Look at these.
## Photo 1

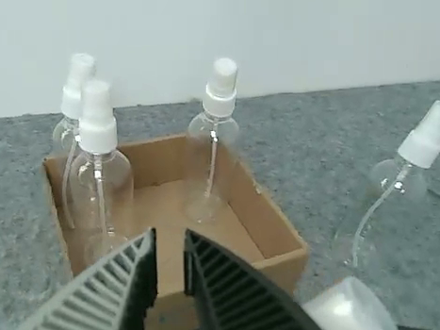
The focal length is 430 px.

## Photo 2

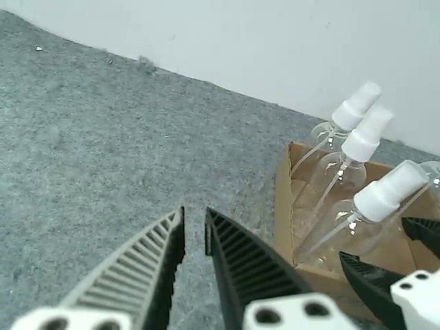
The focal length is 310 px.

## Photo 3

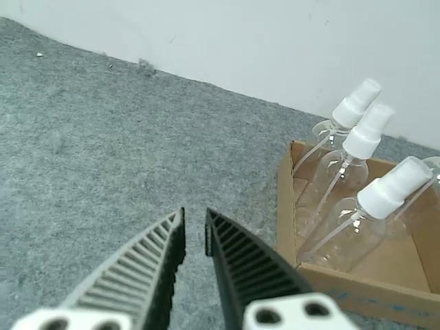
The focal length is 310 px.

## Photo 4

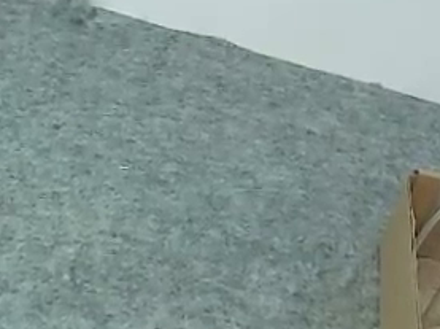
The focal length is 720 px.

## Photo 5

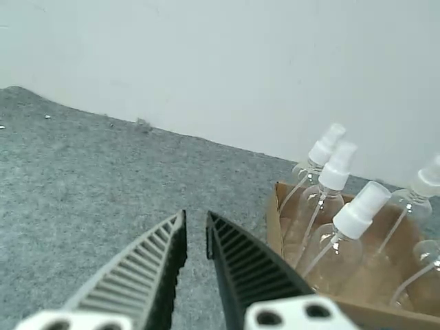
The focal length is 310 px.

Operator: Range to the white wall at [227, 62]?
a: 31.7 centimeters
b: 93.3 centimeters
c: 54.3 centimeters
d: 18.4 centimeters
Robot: c: 54.3 centimeters
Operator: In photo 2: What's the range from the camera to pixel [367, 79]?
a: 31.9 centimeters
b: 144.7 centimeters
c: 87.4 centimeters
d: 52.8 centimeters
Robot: d: 52.8 centimeters
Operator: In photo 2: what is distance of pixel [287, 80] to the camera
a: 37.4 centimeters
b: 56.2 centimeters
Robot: b: 56.2 centimeters
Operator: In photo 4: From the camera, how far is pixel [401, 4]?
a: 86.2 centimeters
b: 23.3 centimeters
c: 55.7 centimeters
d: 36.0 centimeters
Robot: c: 55.7 centimeters
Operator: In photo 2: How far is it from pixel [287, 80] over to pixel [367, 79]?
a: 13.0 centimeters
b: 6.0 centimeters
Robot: a: 13.0 centimeters
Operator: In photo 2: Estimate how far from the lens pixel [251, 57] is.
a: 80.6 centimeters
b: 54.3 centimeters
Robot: b: 54.3 centimeters
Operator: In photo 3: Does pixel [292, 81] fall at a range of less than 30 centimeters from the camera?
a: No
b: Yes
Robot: a: No
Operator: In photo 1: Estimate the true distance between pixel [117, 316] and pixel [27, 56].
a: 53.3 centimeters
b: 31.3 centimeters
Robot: a: 53.3 centimeters
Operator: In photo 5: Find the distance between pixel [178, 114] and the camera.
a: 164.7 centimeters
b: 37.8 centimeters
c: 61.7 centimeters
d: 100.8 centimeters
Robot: c: 61.7 centimeters
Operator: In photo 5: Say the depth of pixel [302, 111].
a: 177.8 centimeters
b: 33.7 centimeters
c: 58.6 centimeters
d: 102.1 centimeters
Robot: c: 58.6 centimeters
